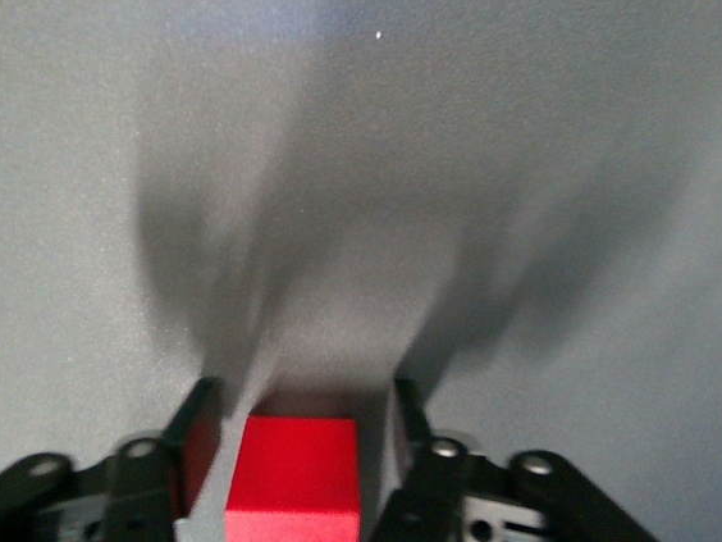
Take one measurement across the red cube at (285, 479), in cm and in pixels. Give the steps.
True span ≈ 3.2 cm
Edges: (233, 479), (359, 479)
Span in pixels = 359 − 233 = 126 px
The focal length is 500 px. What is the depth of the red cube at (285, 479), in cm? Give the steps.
Distance = focal length × true span ÷ span in pixels = 500 × 3.2 ÷ 126 = 12.7 cm
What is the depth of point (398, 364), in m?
0.146
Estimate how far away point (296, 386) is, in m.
0.149
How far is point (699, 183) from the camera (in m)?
0.127
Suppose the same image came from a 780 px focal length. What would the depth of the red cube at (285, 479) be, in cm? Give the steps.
Distance = focal length × true span ÷ span in pixels = 780 × 3.2 ÷ 126 = 19.8 cm
